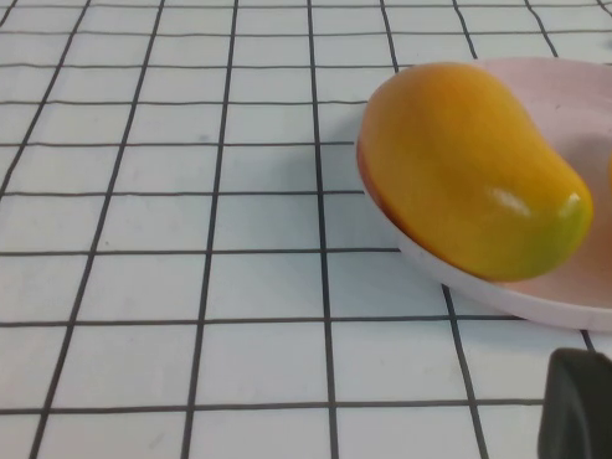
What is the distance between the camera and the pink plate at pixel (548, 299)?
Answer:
approximately 11.4in
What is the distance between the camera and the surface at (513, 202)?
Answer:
approximately 10.0in
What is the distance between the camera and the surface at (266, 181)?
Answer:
approximately 14.0in
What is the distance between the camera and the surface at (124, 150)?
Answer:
approximately 14.7in
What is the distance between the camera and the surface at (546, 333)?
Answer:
approximately 11.0in
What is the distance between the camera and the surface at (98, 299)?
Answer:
approximately 11.7in
